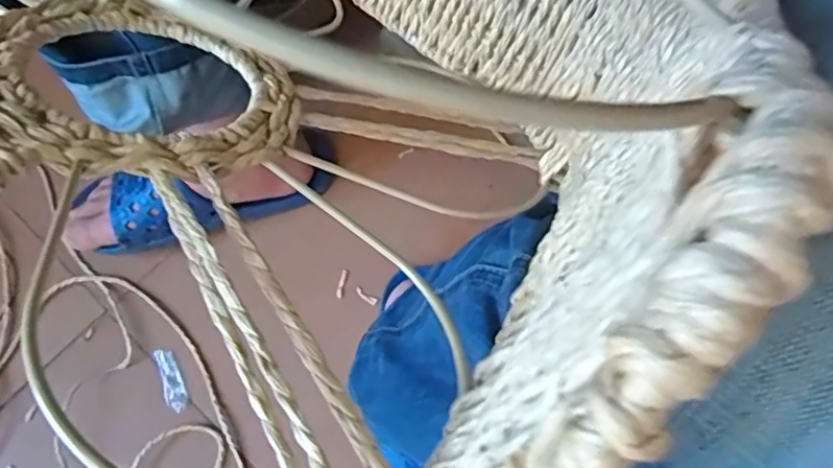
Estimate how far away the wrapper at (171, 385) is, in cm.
61.7
